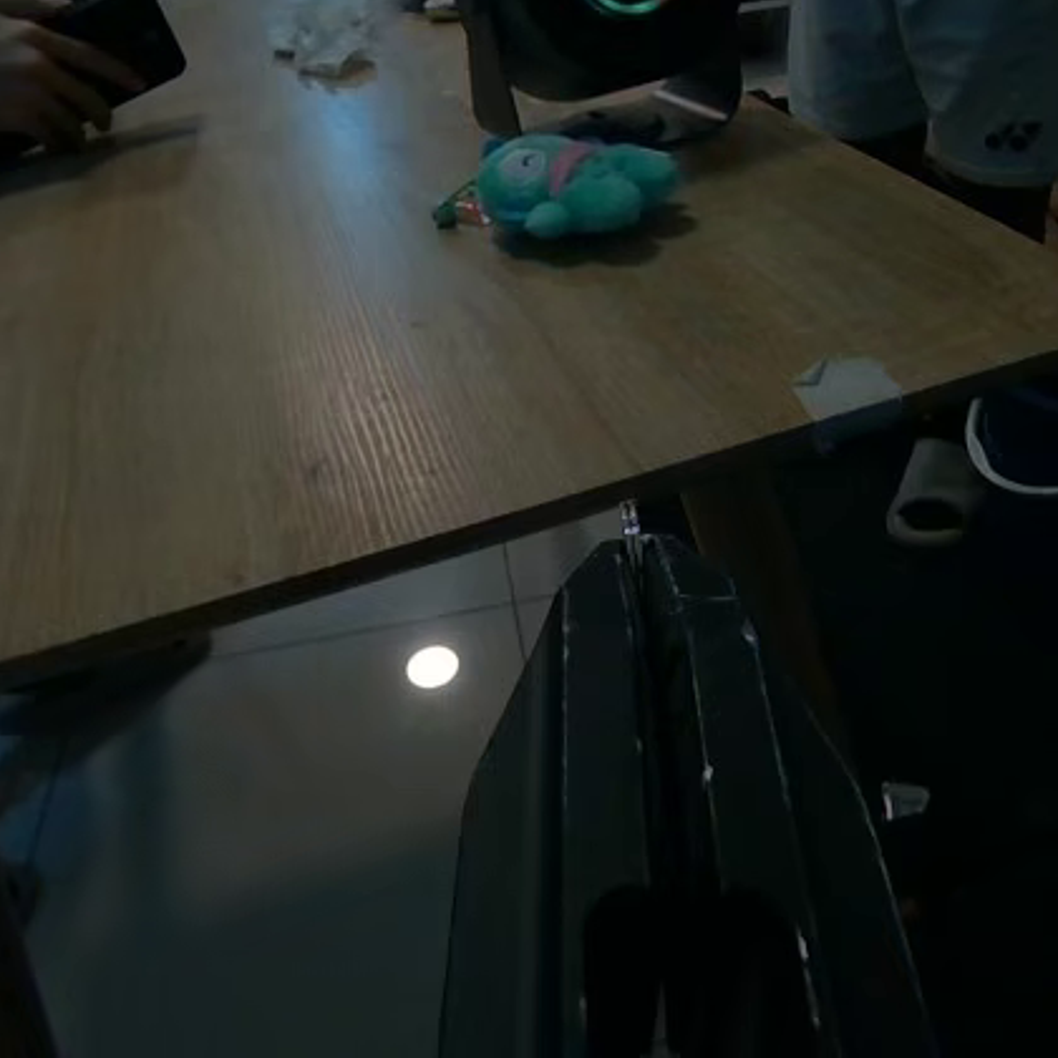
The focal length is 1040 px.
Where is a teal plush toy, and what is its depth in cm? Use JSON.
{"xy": [550, 187], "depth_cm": 44.9}
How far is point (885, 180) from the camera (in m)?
0.482
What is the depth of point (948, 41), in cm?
100.1
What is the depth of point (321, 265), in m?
0.483
